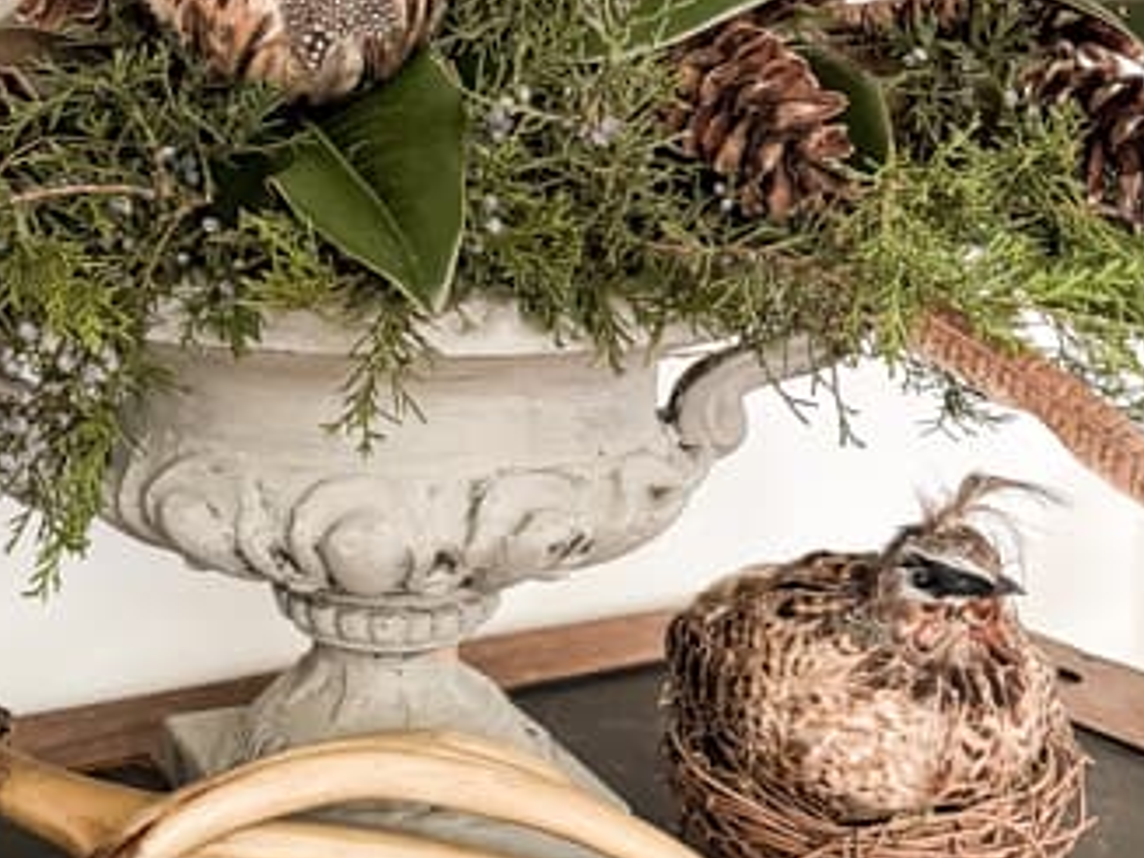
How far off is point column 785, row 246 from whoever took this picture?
approx. 908 millimetres

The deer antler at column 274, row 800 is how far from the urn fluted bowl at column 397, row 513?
approx. 108 millimetres

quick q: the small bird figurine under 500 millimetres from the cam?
no

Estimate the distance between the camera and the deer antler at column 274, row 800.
approx. 938 millimetres

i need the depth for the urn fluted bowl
approx. 971 millimetres

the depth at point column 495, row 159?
approx. 914 millimetres

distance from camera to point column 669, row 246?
approx. 917 millimetres

